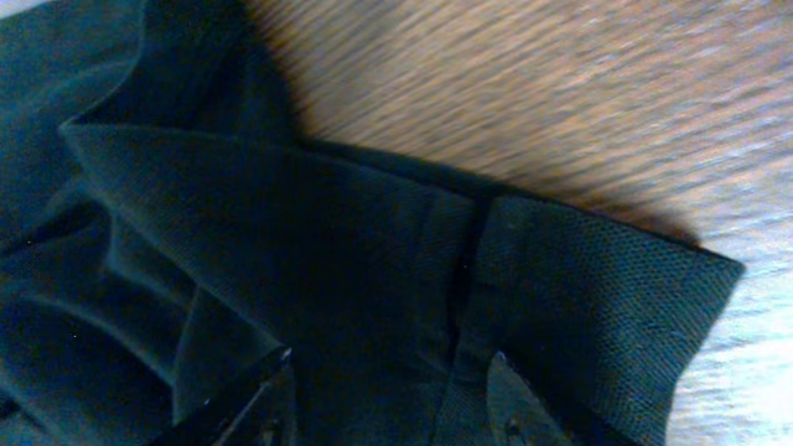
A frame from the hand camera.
**Question:** Is the garment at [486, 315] leftwards compared to the claw? (Y/N)
**Answer:** N

**Question:** For alignment with the garment, how much vertical motion in the tool frame does the gripper need? Roughly is fine.
**Answer:** 15 mm up

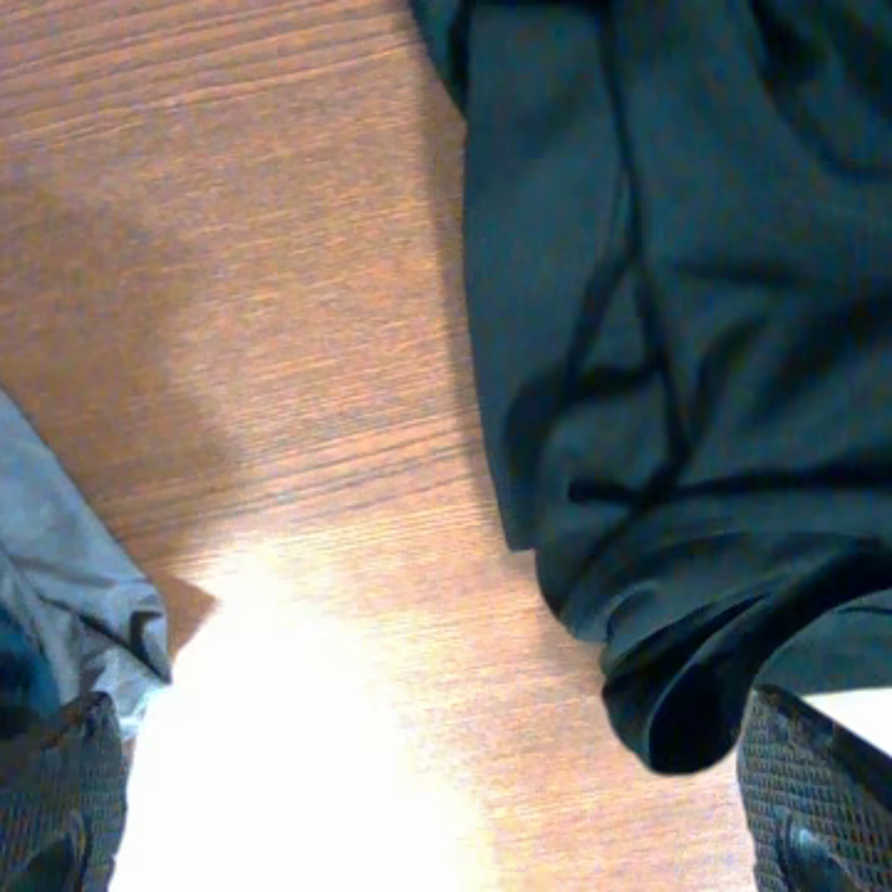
**Question:** Is the black cloth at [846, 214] leftwards compared to the claw? (Y/N)
**Answer:** N

**Question:** For alignment with the black cloth, how much vertical motion in the tool frame does the gripper need? Roughly is fine.
**Answer:** 20 mm up

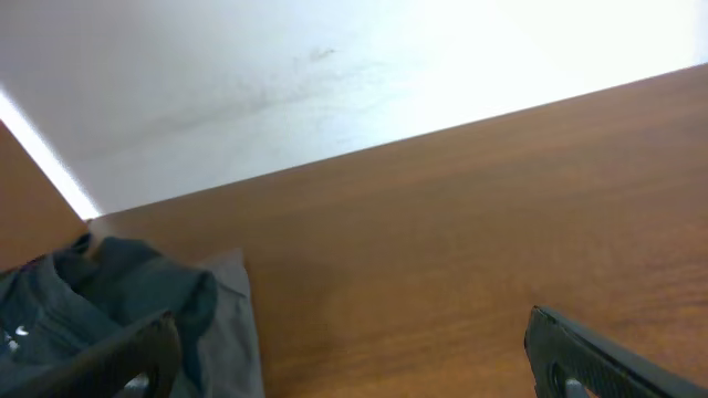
**Question:** Is the garment at [229, 358] leftwards compared to the claw? (Y/N)
**Answer:** Y

**Question:** For alignment with the garment at [229, 358], how much vertical motion in the tool frame does the gripper need? Roughly is fine.
**Answer:** 180 mm down

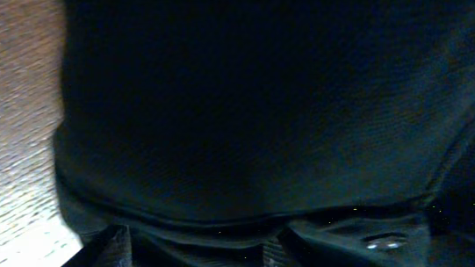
**Question:** Is the garment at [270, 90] leftwards compared to the claw? (Y/N)
**Answer:** N

**Question:** For alignment with the garment, how much vertical motion in the tool frame does the gripper need? Roughly is fine.
**Answer:** 36 mm up

